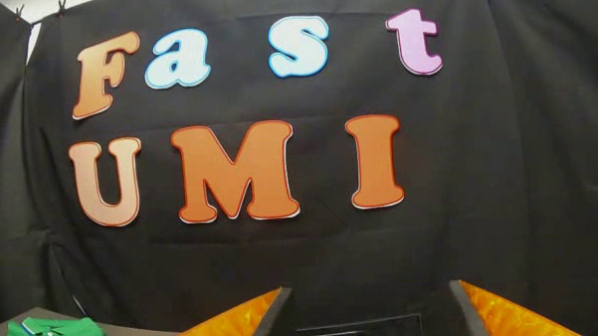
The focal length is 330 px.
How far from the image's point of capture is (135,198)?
99.7cm

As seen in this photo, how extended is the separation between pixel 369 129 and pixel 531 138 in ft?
1.91

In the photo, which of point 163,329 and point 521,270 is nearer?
point 521,270

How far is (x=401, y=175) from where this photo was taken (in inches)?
37.24

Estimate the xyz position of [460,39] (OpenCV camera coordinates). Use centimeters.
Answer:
(58.5, -56.6, 103.0)

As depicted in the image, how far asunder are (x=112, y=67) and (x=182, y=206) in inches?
26.32

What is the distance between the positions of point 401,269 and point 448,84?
725mm

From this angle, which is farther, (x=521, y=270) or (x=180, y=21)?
(x=180, y=21)

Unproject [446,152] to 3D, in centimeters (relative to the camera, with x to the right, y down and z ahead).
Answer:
(46.4, -5.6, 95.7)

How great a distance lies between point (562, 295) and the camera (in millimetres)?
734

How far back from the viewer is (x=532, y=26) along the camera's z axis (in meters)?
0.89

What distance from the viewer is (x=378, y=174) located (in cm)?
94.6

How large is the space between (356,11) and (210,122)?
0.68m

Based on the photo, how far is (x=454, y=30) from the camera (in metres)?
1.04

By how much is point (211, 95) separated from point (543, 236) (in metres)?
1.22

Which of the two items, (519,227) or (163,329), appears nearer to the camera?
(519,227)

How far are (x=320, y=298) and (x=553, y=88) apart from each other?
1.11 meters

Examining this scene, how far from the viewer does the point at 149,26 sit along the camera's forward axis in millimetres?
1063

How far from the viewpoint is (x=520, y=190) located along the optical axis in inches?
35.95

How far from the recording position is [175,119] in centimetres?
99.6

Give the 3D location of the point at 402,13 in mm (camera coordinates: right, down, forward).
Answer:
(358, -669, 1047)
